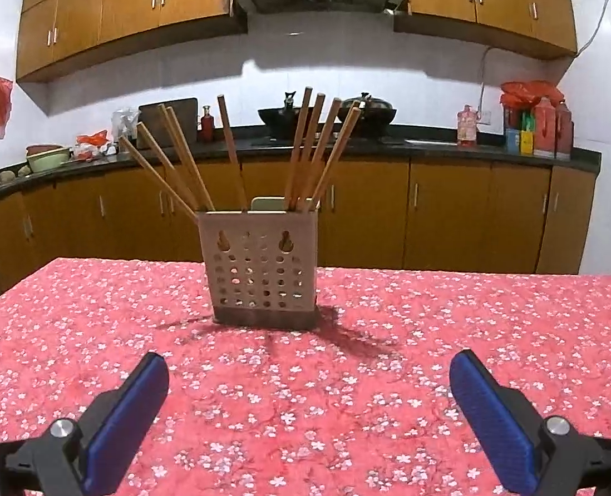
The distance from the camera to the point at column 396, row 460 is 22.0 cm.
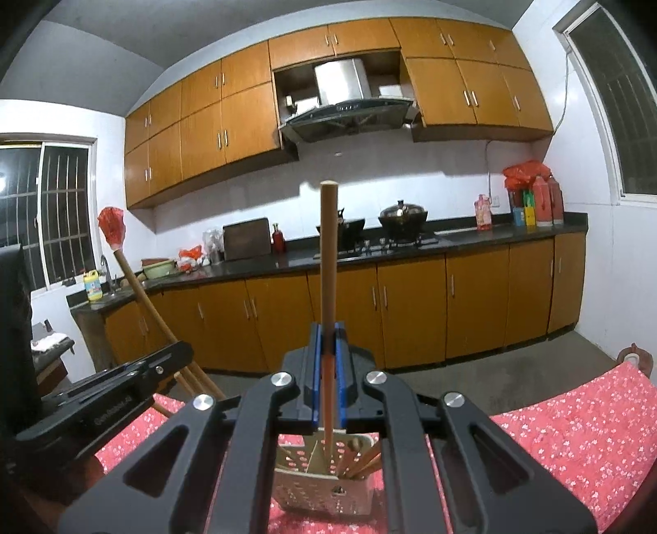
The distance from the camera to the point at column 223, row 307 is 149.8 cm.
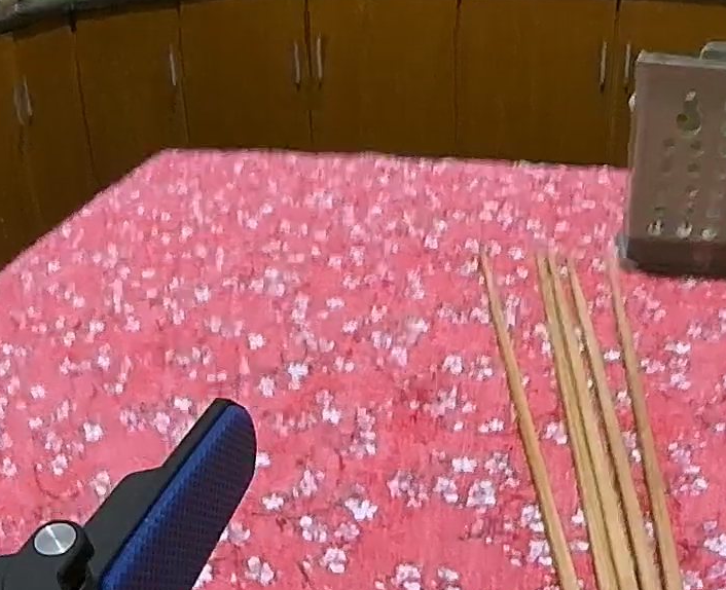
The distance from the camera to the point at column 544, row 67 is 139.4 cm.
